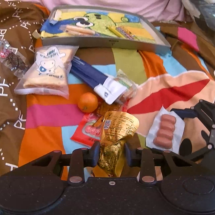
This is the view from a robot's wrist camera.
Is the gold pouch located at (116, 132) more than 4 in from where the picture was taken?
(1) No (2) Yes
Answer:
(2) Yes
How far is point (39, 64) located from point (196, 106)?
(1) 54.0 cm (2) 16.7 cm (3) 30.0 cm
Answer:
(3) 30.0 cm
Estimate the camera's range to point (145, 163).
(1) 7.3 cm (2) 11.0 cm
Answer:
(1) 7.3 cm
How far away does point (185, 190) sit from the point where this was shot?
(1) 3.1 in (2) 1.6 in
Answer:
(2) 1.6 in
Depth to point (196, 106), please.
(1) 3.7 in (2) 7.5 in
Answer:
(2) 7.5 in
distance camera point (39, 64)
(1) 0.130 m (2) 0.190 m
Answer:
(2) 0.190 m
